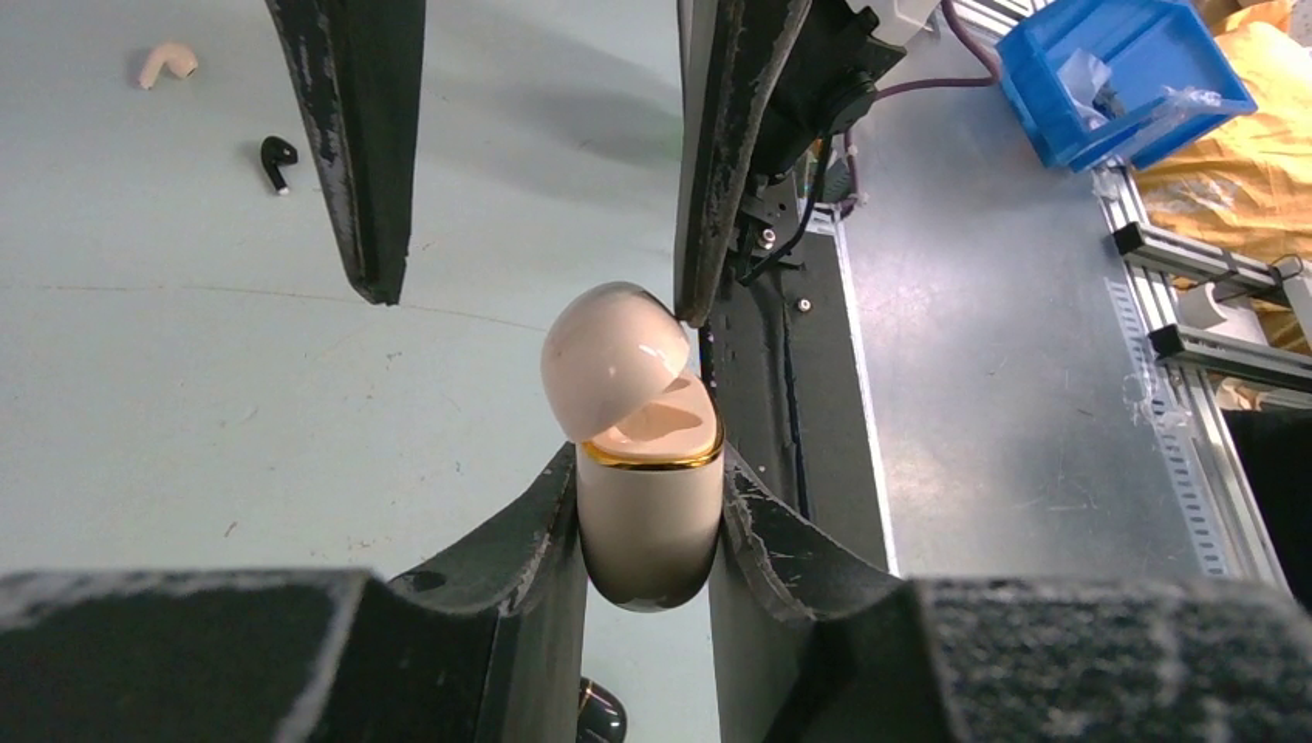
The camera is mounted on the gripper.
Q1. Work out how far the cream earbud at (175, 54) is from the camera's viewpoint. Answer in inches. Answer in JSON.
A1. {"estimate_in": 14}

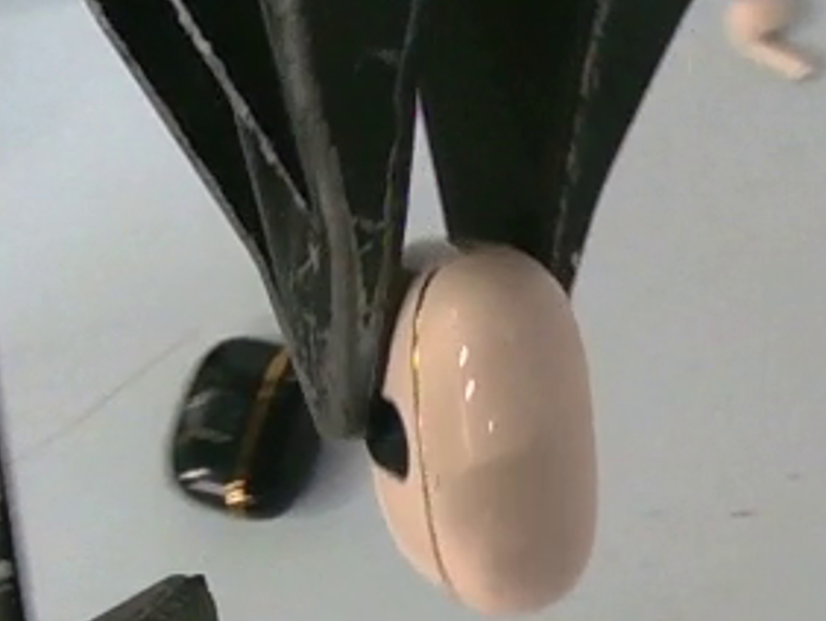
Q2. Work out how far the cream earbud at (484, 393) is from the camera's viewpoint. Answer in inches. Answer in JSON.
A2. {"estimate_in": 6}

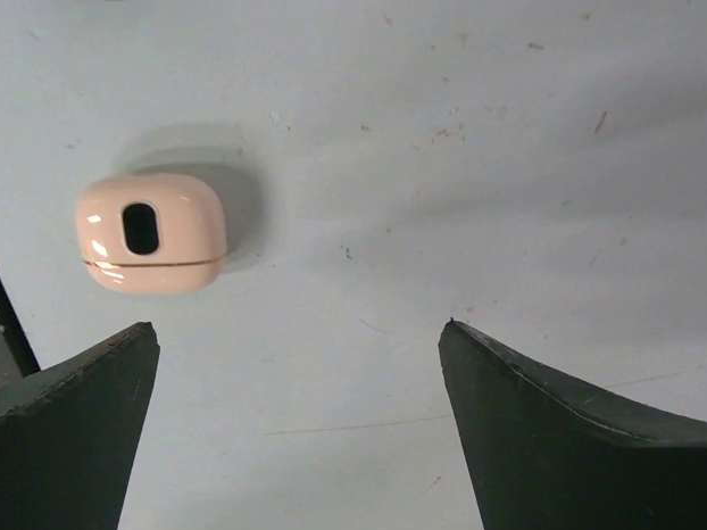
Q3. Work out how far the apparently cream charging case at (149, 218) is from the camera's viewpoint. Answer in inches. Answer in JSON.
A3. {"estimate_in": 7}

